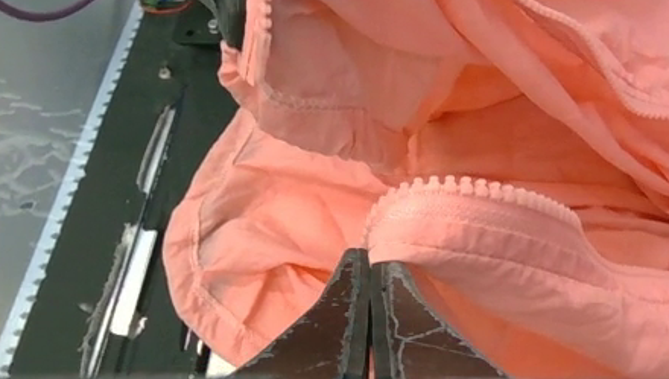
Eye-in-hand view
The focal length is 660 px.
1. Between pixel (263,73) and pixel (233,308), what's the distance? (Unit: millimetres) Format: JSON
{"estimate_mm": 226}
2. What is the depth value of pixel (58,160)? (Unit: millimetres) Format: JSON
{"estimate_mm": 476}
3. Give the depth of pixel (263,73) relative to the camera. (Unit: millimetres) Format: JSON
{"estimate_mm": 192}
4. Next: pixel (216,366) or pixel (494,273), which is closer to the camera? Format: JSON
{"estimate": "pixel (494,273)"}
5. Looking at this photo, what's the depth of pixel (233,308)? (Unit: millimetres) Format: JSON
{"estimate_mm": 390}
